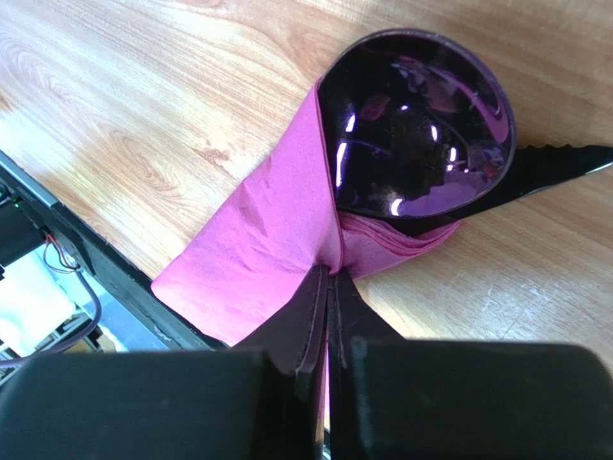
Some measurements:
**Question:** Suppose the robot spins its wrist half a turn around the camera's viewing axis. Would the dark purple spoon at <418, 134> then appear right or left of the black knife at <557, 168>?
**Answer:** right

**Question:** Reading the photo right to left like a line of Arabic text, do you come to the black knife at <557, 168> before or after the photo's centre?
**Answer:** before

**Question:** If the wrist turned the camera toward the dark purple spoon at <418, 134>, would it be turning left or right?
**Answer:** right

